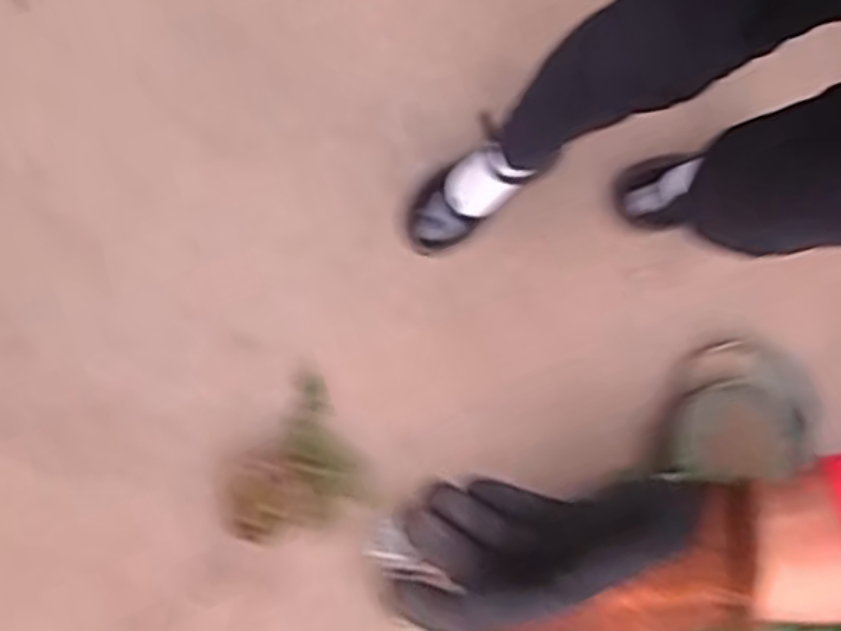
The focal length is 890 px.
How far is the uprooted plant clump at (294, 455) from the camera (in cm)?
116.6
